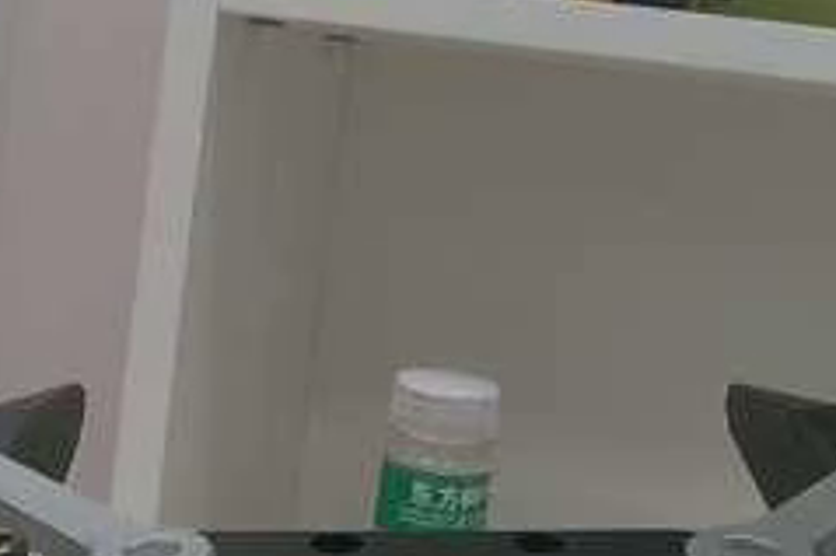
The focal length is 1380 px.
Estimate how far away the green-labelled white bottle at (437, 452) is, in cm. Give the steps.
True size ≈ 3.9 cm
Opposite edges: (388, 446), (495, 460)
Size in the image = √((495 − 388)² + (460 − 446)²) = 108 px
Depth = focal length × true size ÷ size in the image = 1380 × 3.9 ÷ 108 = 49.8 cm
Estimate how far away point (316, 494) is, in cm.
72.4
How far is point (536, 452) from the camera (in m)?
0.700
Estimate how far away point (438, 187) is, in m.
0.710
